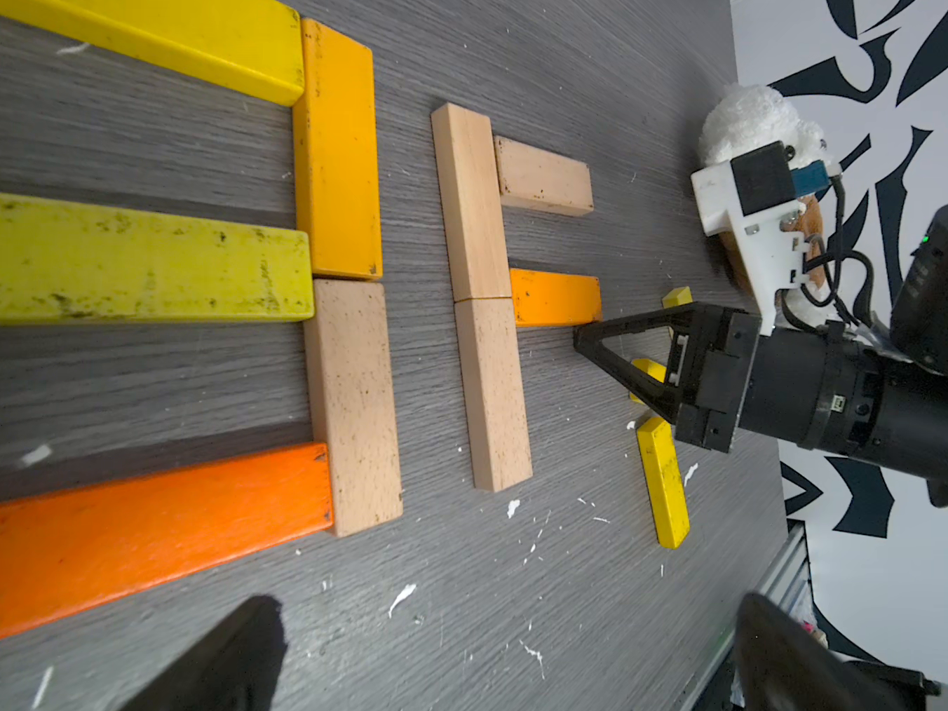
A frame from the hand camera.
Query: Given the gripper's current pointing direction, how far ahead of the fingertips is the short tan plank seen at (x=346, y=332)?
(A) 21 cm
(B) 5 cm
(C) 10 cm
(D) 2 cm
Result: (C) 10 cm
Query: How far apart sideways are the gripper tips and the orange plank seen at (x=56, y=554), and in what direction?
(A) 11 cm to the left
(B) 11 cm to the right
Result: (A) 11 cm to the left
Query: Would the tool's pointing direction hit within 3 cm of the short tan plank seen at (x=346, y=332)?
(A) Yes
(B) No
Result: (B) No
Query: Test item: indicate whether the wide yellow plank seen at (x=28, y=259) is located left or right of the gripper.
(A) right
(B) left
Result: (B) left
Query: Along the gripper's forward direction, how far do the fingertips have left to the orange plank seen at (x=56, y=554)? Use centimetres. A rough figure will do.
Result: 2 cm
Query: distance from camera to the wide yellow plank seen at (x=28, y=259)?
(A) 23 cm
(B) 12 cm
(C) 43 cm
Result: (B) 12 cm
